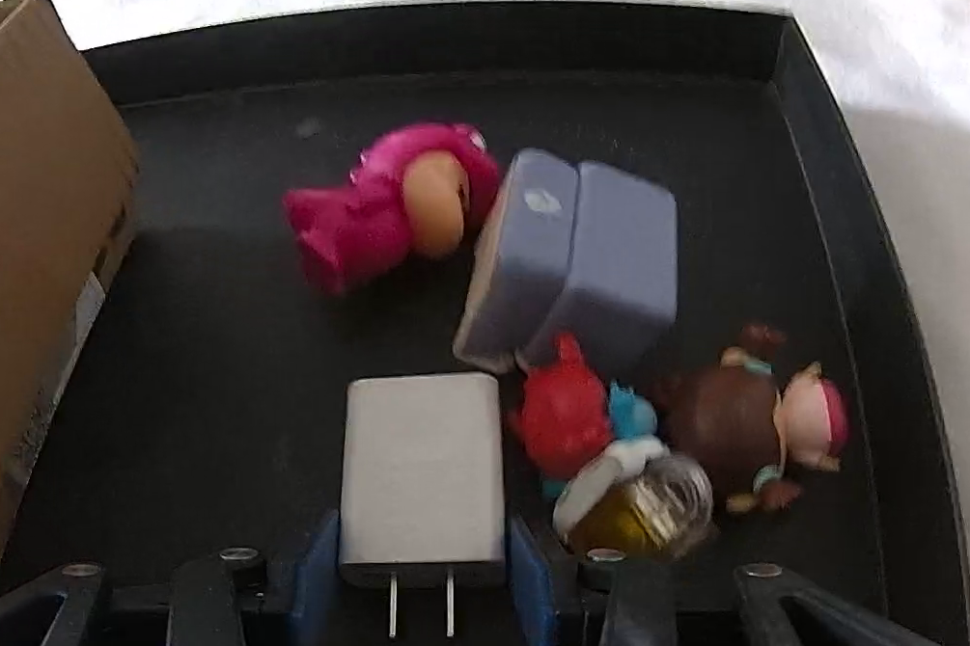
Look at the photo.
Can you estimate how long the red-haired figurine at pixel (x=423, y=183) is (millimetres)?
I make the red-haired figurine at pixel (x=423, y=183) about 61 millimetres.
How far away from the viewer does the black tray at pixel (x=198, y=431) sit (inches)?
Looks like 7.3 inches.
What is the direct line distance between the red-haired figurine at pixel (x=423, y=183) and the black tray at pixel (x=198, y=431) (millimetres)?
Close to 92 millimetres.
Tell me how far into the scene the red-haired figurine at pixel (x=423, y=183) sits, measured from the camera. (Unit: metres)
That's 0.195 metres.
